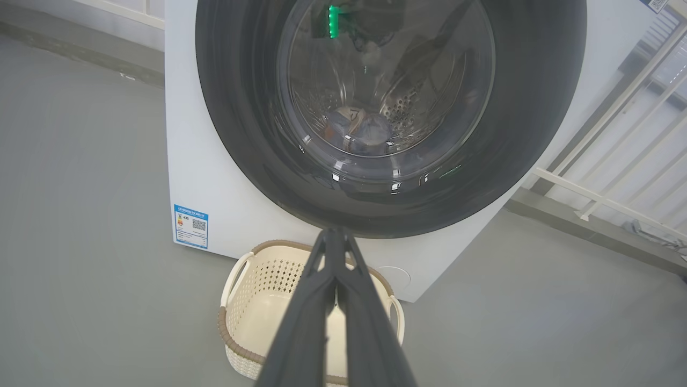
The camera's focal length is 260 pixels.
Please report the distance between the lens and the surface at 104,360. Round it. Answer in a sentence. Its depth is about 0.39 m.
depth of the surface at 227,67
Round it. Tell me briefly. Estimated at 0.33 m.
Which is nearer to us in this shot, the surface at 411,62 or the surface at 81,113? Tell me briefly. Looks like the surface at 411,62.
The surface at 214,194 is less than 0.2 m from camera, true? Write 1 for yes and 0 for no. 0
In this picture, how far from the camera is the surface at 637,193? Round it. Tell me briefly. Estimated at 1.34 m.
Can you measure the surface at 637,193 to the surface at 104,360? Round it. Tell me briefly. 2.19 m or so.
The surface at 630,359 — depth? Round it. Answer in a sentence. It's 0.75 m away.
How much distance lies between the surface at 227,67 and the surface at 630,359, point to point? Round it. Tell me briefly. About 1.31 m, straight-line.
